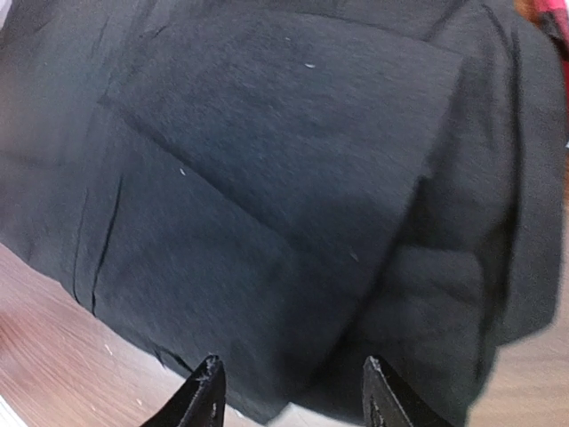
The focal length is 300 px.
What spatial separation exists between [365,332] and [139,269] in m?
0.108

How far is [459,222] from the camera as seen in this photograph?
115 millimetres

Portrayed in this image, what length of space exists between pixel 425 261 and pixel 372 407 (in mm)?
65

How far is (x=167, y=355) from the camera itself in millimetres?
125

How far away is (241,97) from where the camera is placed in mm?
134

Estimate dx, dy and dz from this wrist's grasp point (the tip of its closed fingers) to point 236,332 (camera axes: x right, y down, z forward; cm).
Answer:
(-2.4, -0.4, 2.6)

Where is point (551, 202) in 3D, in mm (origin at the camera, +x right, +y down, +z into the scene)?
(119, -4, 100)

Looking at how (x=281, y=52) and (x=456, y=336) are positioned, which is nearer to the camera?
(x=456, y=336)

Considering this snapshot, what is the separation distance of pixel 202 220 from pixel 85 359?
0.161 metres

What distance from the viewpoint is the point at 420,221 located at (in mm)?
121

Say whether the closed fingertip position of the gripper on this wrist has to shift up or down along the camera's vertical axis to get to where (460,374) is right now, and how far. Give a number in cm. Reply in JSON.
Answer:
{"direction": "down", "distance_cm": 1.9}

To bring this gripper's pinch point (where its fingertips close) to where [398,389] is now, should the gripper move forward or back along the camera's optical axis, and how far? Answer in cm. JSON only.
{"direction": "back", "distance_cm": 2.5}

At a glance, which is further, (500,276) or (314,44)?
(314,44)

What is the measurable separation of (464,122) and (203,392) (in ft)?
0.473

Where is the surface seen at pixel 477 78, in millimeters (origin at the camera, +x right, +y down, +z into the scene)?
(90, -63, 115)

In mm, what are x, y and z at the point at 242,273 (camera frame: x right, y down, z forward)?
(-19, 25, 121)

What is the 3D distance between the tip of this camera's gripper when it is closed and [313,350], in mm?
24

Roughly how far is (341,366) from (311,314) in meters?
0.032

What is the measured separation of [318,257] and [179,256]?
0.062 m

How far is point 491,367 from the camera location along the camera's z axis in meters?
0.112

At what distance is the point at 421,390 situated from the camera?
4.39 inches

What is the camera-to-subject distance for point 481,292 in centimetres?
10.9

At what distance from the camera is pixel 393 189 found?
0.114 meters

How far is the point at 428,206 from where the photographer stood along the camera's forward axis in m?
0.120

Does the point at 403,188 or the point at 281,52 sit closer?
the point at 403,188
